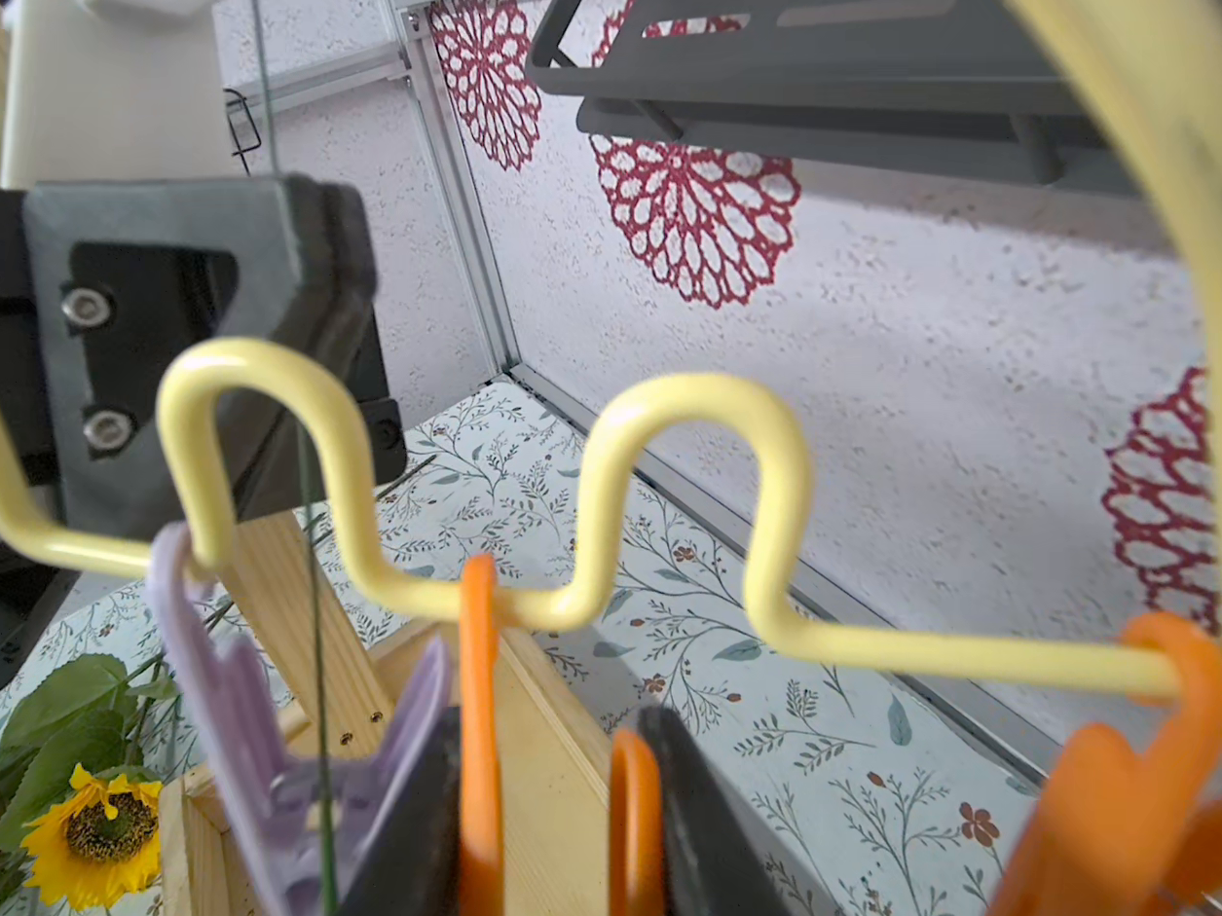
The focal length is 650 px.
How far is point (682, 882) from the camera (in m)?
0.069
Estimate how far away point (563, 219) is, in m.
0.632
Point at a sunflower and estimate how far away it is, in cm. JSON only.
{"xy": [89, 843], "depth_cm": 41.6}
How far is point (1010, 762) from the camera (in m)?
0.367
